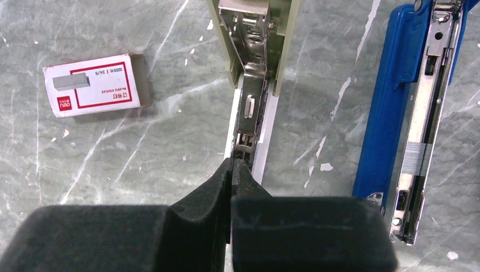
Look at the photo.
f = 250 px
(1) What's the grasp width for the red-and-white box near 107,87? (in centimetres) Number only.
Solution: 3.5
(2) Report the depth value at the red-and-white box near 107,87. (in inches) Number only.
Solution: 6.7
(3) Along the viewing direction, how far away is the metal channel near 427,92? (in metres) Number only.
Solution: 0.134
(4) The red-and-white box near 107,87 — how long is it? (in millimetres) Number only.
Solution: 72
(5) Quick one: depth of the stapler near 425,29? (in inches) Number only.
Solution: 5.1
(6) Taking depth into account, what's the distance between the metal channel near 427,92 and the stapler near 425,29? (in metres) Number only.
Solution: 0.033
